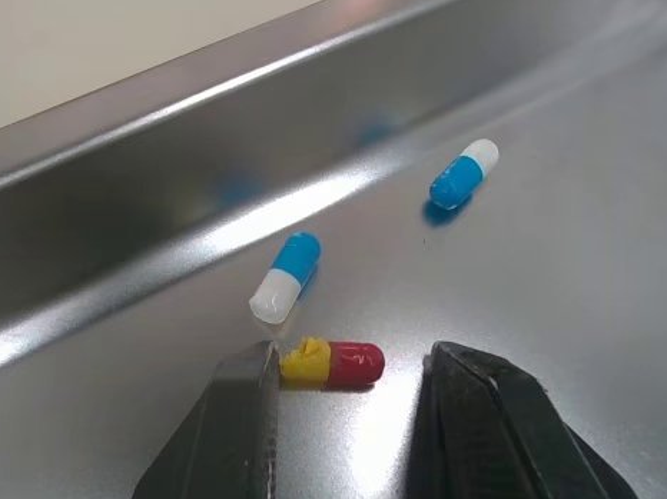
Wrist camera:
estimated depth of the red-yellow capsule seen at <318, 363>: 4.1 in
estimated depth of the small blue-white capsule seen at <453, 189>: 4.7 in
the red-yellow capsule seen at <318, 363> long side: 0.7 in
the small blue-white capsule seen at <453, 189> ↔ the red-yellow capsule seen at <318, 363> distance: 1.9 in
